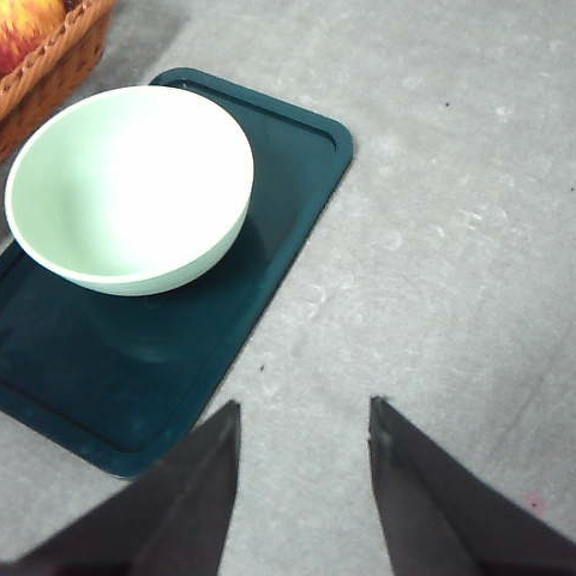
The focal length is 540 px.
Given that the red apple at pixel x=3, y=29 won't move, must the bowl at pixel x=129, y=189 go left or right to reach it?
Left
Does the bowl at pixel x=129, y=189 span more than 20 cm in width? Answer yes or no.
No
On the screen, which way vertically is the bowl at pixel x=129, y=189 from the red apple? Up or down?
Down
